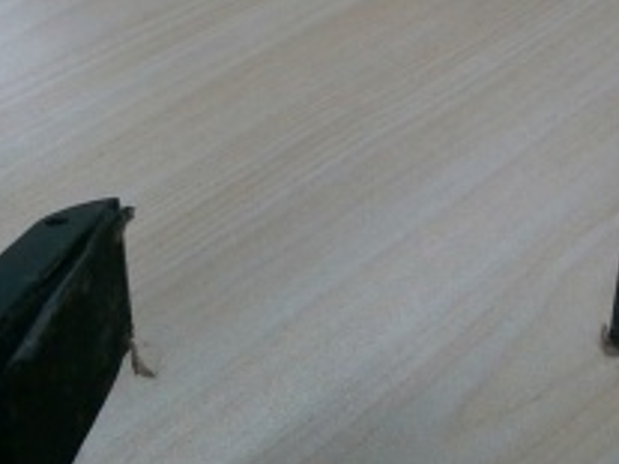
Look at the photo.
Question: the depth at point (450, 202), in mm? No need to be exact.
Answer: 169 mm

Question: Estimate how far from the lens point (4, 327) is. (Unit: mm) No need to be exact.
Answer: 67 mm

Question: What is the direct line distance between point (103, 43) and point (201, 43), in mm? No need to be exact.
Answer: 33 mm

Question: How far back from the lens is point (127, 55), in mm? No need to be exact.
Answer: 206 mm

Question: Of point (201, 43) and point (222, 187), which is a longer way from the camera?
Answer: Point (201, 43)

